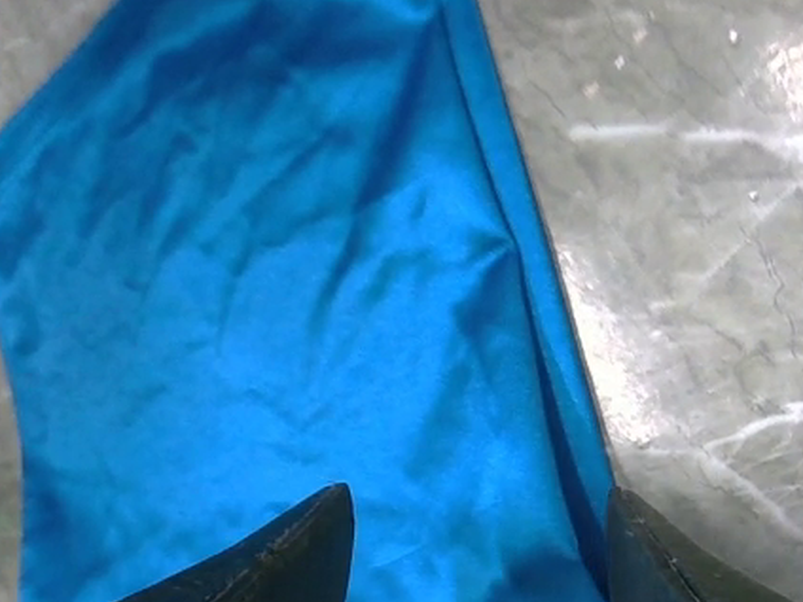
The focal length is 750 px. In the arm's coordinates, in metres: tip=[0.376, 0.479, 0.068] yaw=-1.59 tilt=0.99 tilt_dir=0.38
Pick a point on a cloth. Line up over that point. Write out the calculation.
Cloth: at (269, 277)
Going straight down, the gripper lands at: (564, 490)
Offset right in the picture ≈ -0.104 m
Offset up in the picture ≈ 0.062 m
Picture right, in the arm's axes = (cos(yaw), sin(yaw)) = (cos(-1.59), sin(-1.59)) = (-0.019, -1.000)
Picture up, in the arm's axes = (-sin(yaw), cos(yaw)) = (1.000, -0.019)
Move = offset right × picture right + offset up × picture up = -0.104 × (-0.019, -1.000) + 0.062 × (1.000, -0.019) = (0.064, 0.103) m
Goal = tip + move = (0.376, 0.479) + (0.064, 0.103) = (0.440, 0.582) m
Length of the move = √(0.064² + 0.103²) = 0.121 m
Lined up to begin with (within 0.02 m)? 0.121 ≥ 0.02, so no
